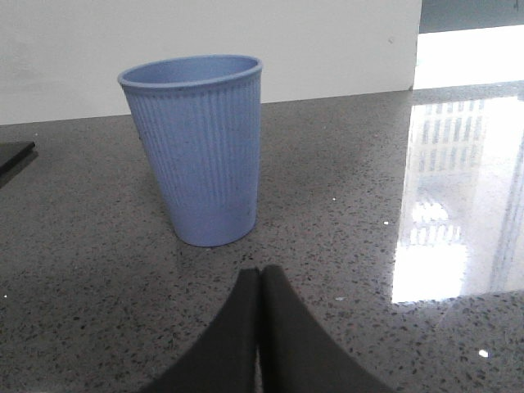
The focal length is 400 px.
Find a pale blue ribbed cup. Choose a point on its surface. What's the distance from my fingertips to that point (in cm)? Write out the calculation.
Where the fingertips would meet: pixel (267, 296), depth ≈ 11.7 cm
Pale blue ribbed cup: pixel (201, 147), depth ≈ 21.8 cm
Forward = object depth - fingertip depth = 21.8 - 11.7 = 10.1 cm
Right of the fingertips ≈ -3.6 cm
Down from the fingertips ≈ -5.4 cm
Distance = √(forward² + right² + down²) = √(10.1² + (-3.6)² + (-5.4)²) = 12.0 cm
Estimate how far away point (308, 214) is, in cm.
28.7
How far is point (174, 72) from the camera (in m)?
0.271
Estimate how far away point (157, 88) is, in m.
0.200
